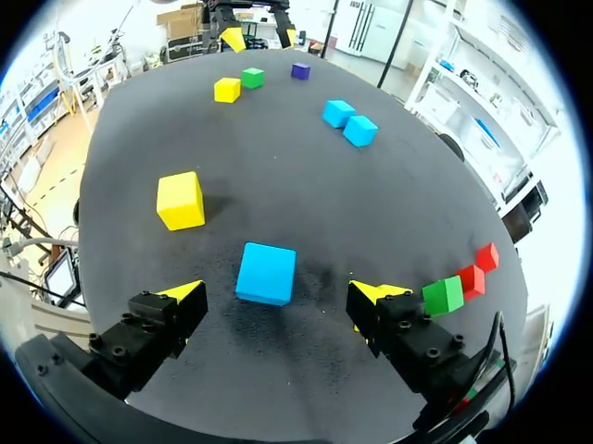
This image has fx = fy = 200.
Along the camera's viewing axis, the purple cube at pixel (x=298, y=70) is 32.6 centimetres out.
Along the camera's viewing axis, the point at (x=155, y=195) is 14.7 centimetres out.
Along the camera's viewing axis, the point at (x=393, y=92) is 273.1 centimetres out.
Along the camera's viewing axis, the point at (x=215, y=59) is 37.7 centimetres out.
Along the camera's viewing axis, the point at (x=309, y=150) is 20.5 centimetres out.
